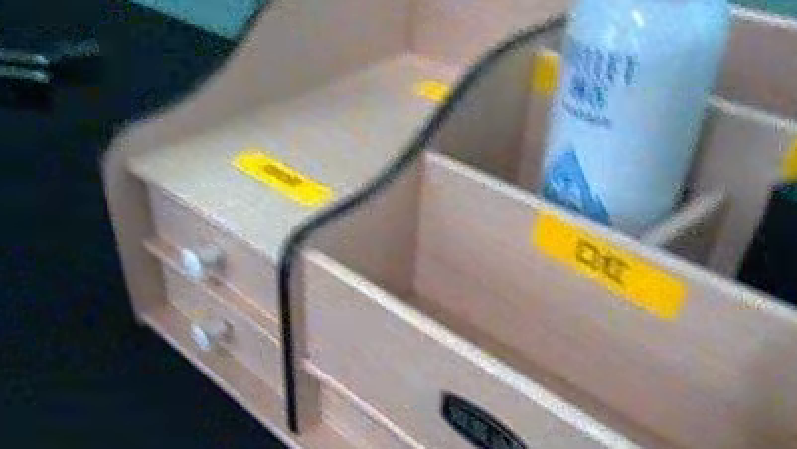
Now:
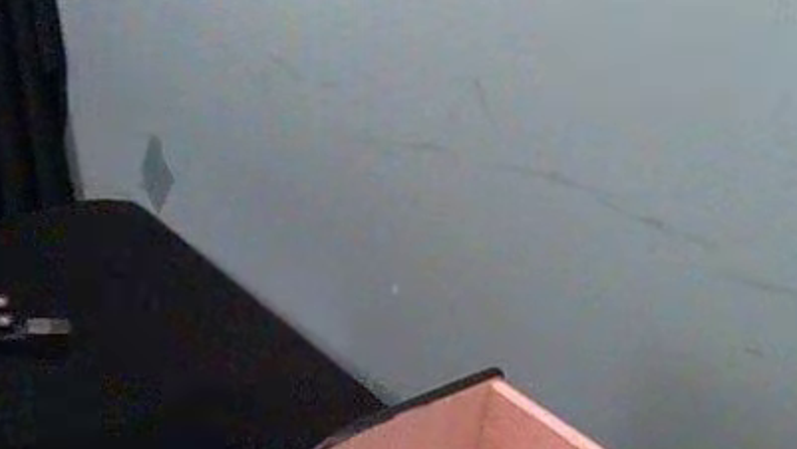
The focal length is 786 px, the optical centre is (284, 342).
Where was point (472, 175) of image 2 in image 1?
out of view
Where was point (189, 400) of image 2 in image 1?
[162, 98]
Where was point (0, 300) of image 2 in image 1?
out of view
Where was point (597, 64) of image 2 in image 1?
out of view
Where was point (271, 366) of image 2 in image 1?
hidden
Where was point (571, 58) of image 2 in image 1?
out of view
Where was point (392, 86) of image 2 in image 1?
out of view
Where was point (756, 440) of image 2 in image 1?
out of view
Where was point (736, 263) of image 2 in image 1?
out of view
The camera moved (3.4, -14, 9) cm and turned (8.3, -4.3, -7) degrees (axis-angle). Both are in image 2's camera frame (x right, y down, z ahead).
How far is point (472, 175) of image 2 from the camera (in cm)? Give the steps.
Match in image 1: out of view, so can't triangulate
Depth by eye ≈ 39.7 cm
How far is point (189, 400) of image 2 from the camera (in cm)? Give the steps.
Match in image 1: (162, 98)
Lens distortion: small
Corrected for the turn = (162, 98) rotated by (-8.3, 4.3, 7) degrees = (247, 211)
Parallax in y = 211 - 400 = -189 px
Pixels from centre = 211 - 342 = -131 px
Depth = (focal length * move down - pixels from centre * move ahead) / parallax = (786 * (-14) - (-131) * 9) / (-189) = (-11004 - (-1179)) / (-189) = -9825 / (-189) = 52.0 cm
